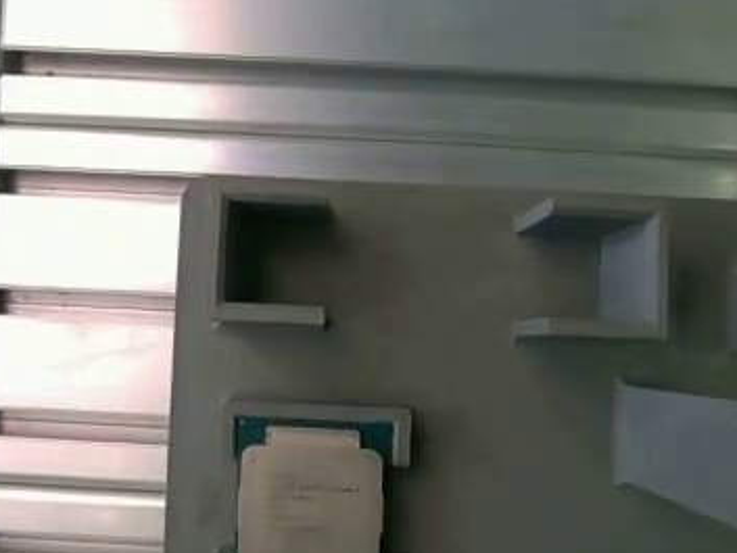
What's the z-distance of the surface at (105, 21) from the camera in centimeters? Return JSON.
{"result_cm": 27.4}

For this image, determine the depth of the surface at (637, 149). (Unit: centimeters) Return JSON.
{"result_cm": 28.4}

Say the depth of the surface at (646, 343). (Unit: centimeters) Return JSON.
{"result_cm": 27.1}

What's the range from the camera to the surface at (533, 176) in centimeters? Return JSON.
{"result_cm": 28.1}

